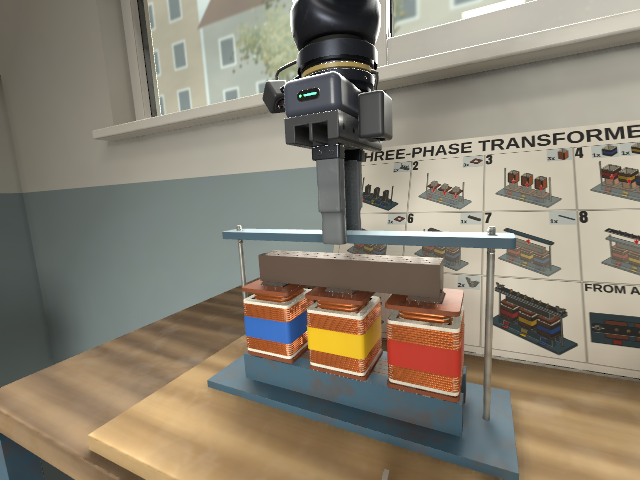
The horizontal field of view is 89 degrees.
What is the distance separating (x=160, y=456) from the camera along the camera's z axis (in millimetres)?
261

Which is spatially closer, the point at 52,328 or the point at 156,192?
the point at 156,192

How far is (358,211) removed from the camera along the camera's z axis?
31.3cm

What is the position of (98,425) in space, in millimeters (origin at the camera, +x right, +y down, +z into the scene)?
(-221, 185, 323)

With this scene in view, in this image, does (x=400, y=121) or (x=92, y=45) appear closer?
(x=400, y=121)

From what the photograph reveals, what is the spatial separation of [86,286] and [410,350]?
60.25 inches

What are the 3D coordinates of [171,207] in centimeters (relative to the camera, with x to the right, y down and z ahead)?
(-48.7, -10.6, 106.0)

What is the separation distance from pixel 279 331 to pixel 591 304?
0.340m

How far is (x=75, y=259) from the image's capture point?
4.491 ft

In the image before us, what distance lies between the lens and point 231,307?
643 mm

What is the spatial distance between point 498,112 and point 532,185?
273 mm

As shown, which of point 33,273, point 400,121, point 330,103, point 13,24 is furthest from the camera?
point 33,273

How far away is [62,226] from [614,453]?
174.7cm

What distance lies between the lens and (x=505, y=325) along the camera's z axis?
0.382m

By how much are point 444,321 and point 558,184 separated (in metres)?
0.285

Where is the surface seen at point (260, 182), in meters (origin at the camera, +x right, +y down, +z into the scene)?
(-0.163, -0.158, 0.888)

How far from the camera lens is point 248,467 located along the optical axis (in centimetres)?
24.6

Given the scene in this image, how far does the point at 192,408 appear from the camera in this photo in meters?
0.318

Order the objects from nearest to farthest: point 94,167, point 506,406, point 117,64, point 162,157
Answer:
point 506,406 → point 162,157 → point 117,64 → point 94,167

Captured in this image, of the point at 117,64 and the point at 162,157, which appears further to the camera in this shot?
the point at 117,64

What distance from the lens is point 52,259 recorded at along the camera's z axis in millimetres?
1454

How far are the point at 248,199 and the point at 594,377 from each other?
800 millimetres

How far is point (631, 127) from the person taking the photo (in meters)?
0.394
